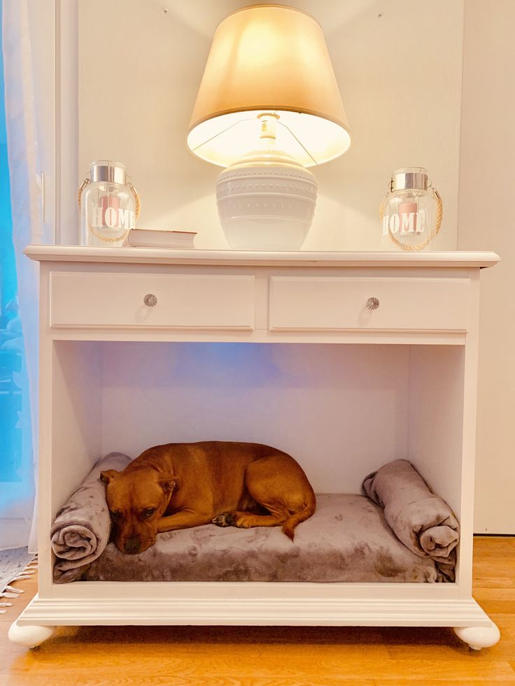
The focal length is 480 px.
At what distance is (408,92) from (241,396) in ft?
3.91

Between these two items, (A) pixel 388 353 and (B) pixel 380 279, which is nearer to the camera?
(B) pixel 380 279

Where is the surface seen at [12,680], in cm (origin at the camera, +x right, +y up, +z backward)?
(-54, -75, -106)

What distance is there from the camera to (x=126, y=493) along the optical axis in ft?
4.22

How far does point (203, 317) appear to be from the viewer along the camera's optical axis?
1.18 m

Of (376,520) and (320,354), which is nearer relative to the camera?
(376,520)

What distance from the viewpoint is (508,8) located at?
5.70 feet

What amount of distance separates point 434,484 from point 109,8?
1.84 metres

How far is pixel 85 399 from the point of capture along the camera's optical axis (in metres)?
1.46

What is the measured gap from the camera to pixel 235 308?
1181 mm

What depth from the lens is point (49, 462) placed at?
3.83ft

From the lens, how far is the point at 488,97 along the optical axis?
176 cm

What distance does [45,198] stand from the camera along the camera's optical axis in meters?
1.63

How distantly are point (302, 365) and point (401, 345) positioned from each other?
356 millimetres

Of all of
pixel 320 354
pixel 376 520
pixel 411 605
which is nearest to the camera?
pixel 411 605

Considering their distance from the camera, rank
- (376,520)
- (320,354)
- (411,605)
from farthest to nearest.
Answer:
(320,354) → (376,520) → (411,605)

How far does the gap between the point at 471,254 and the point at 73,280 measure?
96 cm

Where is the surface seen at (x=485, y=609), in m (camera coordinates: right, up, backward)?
(0.64, -0.75, -1.35)

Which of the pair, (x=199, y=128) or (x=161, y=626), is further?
(x=199, y=128)

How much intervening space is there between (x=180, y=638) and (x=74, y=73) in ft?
5.80

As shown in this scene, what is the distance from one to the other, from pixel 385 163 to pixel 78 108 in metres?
1.06

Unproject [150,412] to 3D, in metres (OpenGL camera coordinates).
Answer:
(-0.38, -0.24, -1.68)

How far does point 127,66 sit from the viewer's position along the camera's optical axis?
63.7 inches
